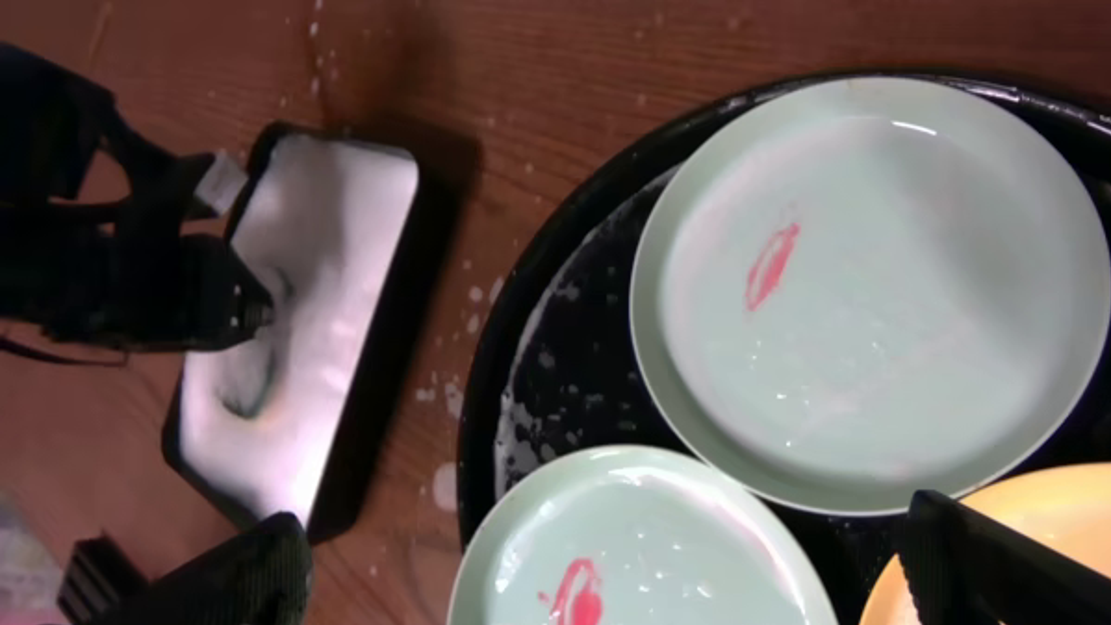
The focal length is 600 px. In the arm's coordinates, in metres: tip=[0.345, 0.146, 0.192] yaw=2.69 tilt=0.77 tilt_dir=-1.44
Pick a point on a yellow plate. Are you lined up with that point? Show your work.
Yellow plate: pixel (1095, 510)
Where the gripper would land if it went straight down: (797, 489)
Error right in the image ≈ 0.100 m
Error up in the image ≈ -0.004 m
Image right, in the arm's axes = (cos(yaw), sin(yaw)) = (cos(2.69), sin(2.69)) = (-0.900, 0.436)
Image up, in the arm's axes = (-sin(yaw), cos(yaw)) = (-0.436, -0.900)
Move = error right × image right + error up × image up = 0.100 × (-0.900, 0.436) + (-0.004) × (-0.436, -0.900) = (-0.088, 0.047) m
Target = tip + move = (0.345, 0.146) + (-0.088, 0.047) = (0.257, 0.193) m
Distance to move = √((-0.088)² + 0.047²) = 0.100 m
Lined up (within 0.02 m)? 0.100 ≥ 0.02, so no
